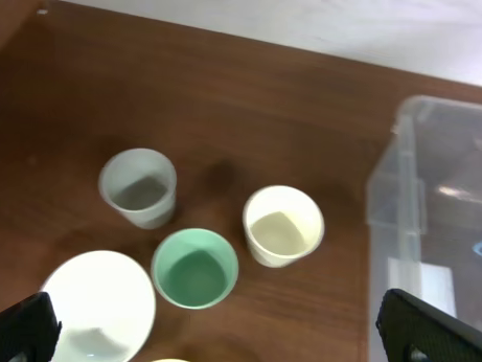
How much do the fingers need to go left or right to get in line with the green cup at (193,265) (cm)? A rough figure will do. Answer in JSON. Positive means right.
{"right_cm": -3}
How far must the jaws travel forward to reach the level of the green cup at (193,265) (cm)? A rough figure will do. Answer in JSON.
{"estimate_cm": 25}
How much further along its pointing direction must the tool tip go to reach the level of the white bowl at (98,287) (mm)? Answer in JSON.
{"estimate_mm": 225}
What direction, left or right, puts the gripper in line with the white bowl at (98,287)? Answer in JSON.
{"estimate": "left"}
